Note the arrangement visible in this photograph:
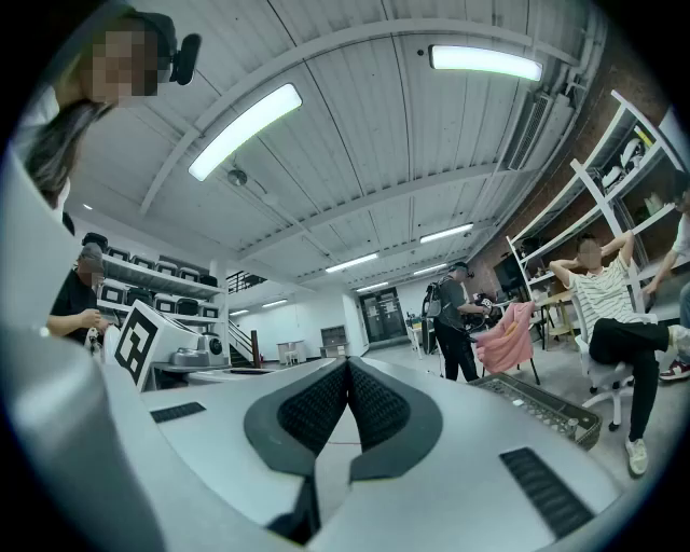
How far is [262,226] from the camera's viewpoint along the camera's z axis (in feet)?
8.289

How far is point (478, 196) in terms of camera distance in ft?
8.563

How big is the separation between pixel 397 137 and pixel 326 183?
1.083m

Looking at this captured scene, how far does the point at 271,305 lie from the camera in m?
5.179

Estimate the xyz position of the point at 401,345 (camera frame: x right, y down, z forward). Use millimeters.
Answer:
(1825, 2373, 5151)

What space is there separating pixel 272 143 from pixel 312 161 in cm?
50.0

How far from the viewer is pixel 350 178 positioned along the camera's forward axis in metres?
2.021

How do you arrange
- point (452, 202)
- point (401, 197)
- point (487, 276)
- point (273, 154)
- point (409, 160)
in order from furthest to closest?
point (487, 276) > point (452, 202) > point (401, 197) > point (409, 160) > point (273, 154)

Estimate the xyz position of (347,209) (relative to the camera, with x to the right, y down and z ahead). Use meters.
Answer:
(-0.006, -1.014, 2.372)

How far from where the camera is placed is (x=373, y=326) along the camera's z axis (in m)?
5.185

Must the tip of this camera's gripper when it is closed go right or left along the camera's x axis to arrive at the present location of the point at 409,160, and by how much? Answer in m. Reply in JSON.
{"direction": "right", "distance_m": 0.825}

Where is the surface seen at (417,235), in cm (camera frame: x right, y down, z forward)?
(174.1, -101.4, 381.5)

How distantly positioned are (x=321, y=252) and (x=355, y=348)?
3110 mm

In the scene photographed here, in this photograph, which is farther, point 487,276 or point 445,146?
point 487,276

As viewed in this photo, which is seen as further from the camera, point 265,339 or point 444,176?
point 265,339

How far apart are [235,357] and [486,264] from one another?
8532mm

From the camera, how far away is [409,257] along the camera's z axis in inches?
190.70

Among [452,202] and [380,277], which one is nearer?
[452,202]

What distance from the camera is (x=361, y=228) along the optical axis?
3.177 meters

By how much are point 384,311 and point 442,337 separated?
3.616 m

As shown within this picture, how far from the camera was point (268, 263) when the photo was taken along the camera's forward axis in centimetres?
372.7

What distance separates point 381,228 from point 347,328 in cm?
304.6

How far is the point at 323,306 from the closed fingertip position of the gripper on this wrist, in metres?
5.011

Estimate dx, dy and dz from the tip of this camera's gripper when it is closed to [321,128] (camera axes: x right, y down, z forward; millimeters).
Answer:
(-267, -1589, 1232)

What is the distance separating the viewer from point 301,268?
4.340m

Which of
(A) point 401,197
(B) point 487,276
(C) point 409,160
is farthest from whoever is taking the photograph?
(B) point 487,276

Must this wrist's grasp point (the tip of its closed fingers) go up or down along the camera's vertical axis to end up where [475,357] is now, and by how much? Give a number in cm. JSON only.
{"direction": "down", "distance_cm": 153.0}
